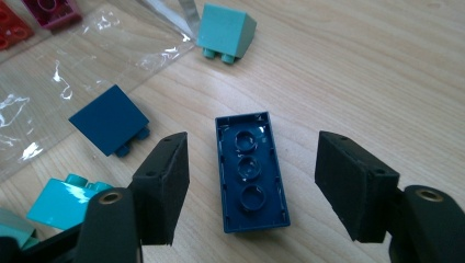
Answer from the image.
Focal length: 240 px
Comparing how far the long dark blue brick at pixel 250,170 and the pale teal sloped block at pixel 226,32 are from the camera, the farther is the pale teal sloped block.
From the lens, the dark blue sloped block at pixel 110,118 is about 5.3 inches away.
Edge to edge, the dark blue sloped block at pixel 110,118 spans 1.2 inches.
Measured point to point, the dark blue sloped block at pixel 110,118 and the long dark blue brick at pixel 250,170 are 3.3 inches apart.
